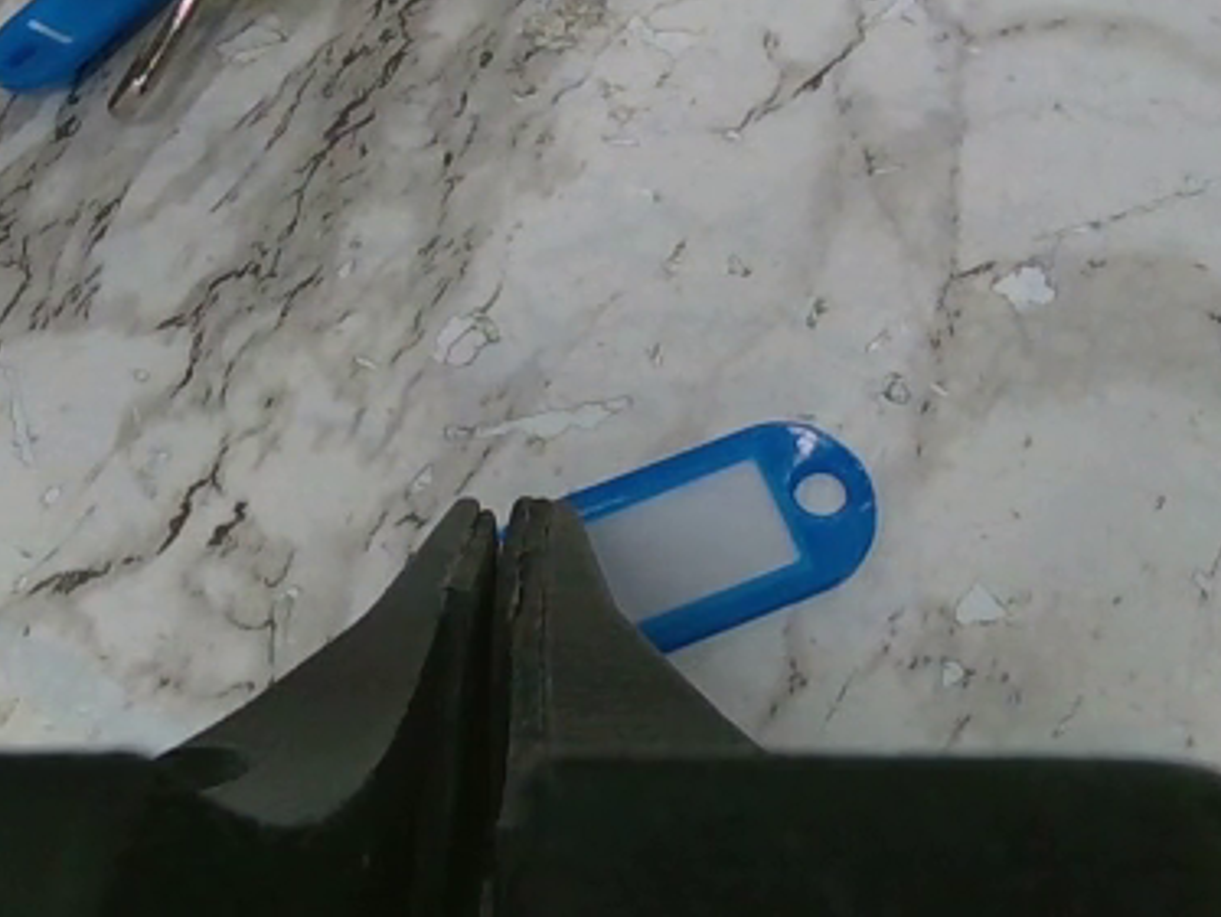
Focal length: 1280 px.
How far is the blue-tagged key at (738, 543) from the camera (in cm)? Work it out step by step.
Real size ~ 2.2 cm
Endpoints: (702, 448), (764, 613)
Size in pixels = sqrt((764 - 702)**2 + (613 - 448)**2) = 176 px
Distance = focal length * real size / size in pixels = 1280 * 2.2 / 176 = 16.0 cm
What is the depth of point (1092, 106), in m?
0.176
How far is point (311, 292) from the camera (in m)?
0.178
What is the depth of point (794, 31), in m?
0.189
